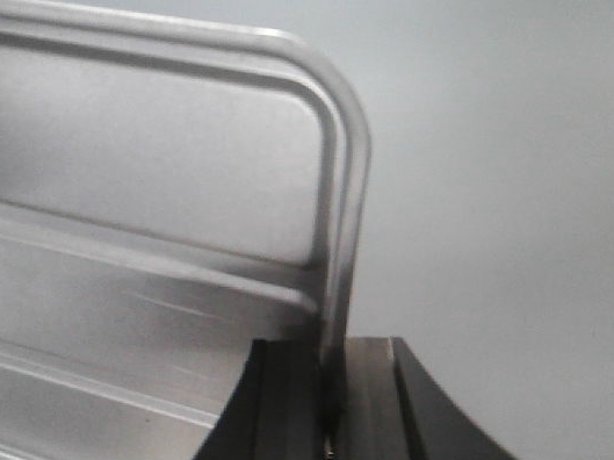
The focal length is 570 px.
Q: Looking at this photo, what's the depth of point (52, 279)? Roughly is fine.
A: 14 cm
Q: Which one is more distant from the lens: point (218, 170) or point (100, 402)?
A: Point (100, 402)
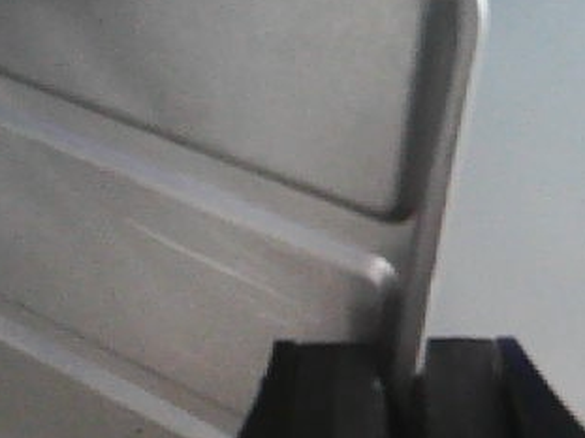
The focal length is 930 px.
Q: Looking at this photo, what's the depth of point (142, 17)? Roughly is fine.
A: 13 cm
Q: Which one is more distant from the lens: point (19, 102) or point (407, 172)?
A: Point (19, 102)
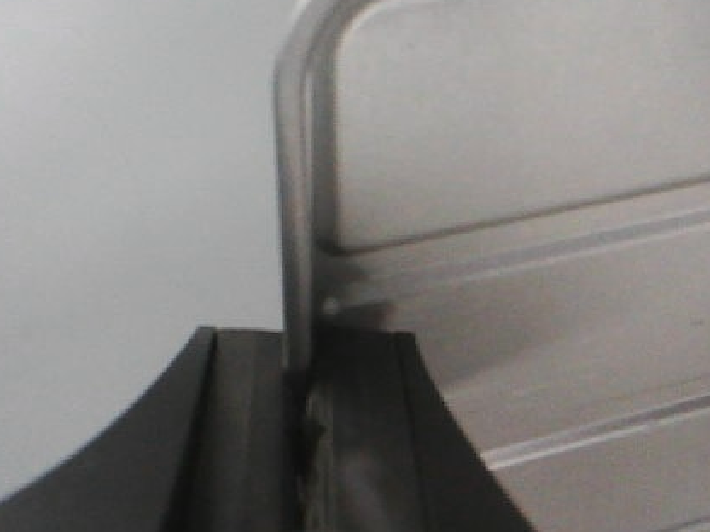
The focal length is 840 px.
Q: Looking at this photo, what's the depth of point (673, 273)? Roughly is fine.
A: 15 cm
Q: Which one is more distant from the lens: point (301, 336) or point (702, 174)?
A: Point (702, 174)
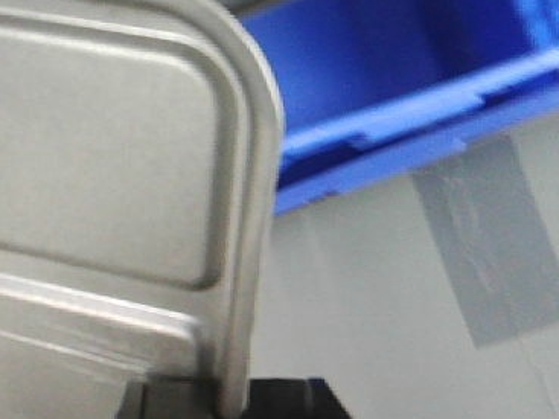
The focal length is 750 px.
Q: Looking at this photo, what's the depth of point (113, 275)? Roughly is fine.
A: 13 cm
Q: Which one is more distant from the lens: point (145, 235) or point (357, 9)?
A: Point (357, 9)
